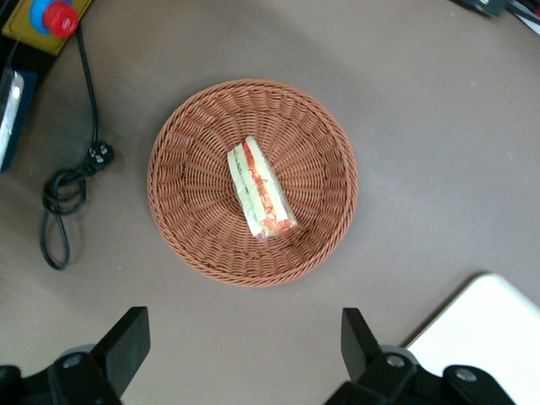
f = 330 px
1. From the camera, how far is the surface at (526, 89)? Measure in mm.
Approximately 482 millimeters.
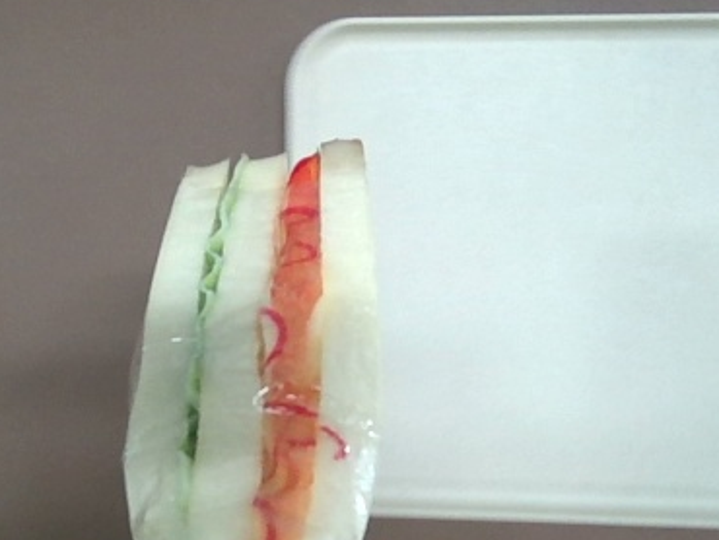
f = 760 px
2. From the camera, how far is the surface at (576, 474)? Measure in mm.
Approximately 420 millimeters.
